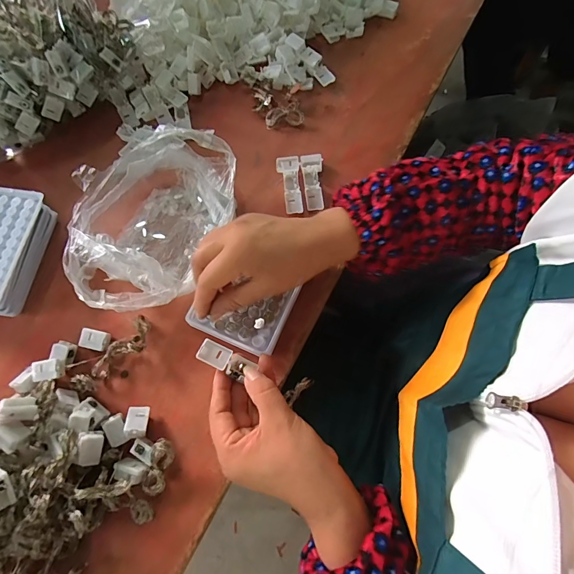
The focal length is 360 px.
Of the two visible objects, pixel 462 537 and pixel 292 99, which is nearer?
pixel 462 537

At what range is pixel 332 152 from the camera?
441 mm

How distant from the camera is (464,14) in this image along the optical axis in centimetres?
52.3

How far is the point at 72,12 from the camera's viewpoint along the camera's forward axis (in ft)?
1.380

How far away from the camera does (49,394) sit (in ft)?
1.066

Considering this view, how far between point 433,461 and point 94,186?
0.403 m

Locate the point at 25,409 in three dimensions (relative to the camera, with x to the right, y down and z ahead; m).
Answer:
(-0.223, 0.105, 0.303)

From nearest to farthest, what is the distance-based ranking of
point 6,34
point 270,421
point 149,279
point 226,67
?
point 270,421 < point 149,279 < point 6,34 < point 226,67

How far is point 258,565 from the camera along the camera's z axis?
0.752 m

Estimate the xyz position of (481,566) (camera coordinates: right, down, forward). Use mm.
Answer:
(110, 158, 201)

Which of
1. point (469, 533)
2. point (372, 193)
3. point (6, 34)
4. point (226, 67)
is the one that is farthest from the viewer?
point (226, 67)

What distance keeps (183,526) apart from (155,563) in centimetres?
3.6

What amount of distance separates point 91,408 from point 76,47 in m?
0.402

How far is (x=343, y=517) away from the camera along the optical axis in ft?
0.839

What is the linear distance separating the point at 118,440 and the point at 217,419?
0.114 m

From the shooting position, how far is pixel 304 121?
0.463 m

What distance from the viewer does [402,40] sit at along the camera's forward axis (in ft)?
1.693

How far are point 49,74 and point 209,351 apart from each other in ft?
1.227

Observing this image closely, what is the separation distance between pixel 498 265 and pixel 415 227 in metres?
0.078

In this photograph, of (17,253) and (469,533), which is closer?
(469,533)

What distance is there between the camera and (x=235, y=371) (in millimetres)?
309

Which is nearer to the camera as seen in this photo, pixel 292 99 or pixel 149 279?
pixel 149 279

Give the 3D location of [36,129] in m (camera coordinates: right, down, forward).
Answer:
(-0.310, -0.195, 0.440)
